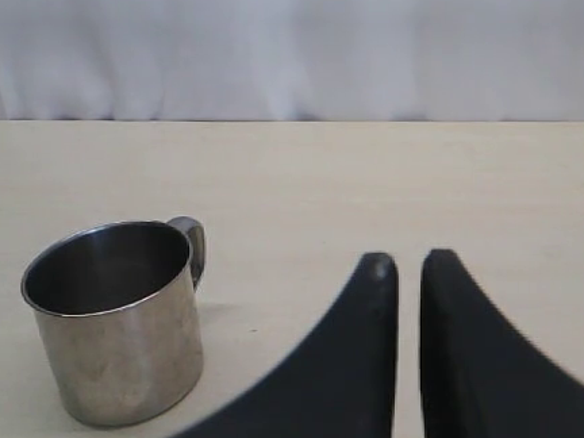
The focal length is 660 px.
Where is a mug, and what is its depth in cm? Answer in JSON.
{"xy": [110, 292], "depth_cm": 40.2}
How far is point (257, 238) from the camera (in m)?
0.524
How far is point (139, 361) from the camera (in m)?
0.345
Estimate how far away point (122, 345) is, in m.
0.335
